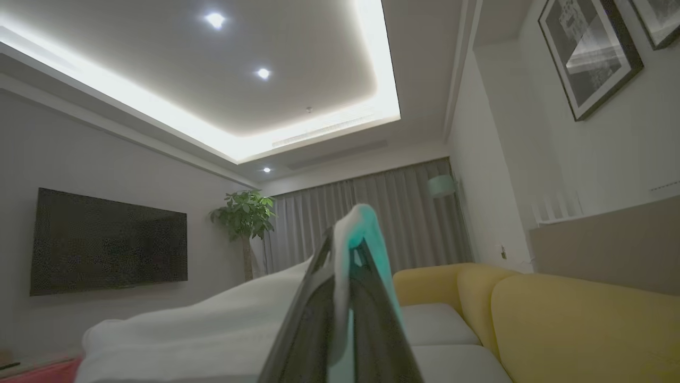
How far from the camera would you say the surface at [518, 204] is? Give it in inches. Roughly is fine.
59 in
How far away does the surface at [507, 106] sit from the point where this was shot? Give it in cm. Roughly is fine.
160 cm
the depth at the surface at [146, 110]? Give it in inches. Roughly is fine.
97 in
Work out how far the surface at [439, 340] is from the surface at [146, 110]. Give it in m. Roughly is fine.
3.10 m
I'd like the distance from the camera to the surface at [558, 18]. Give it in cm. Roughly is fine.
115 cm
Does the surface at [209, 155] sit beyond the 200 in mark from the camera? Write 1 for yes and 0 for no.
0
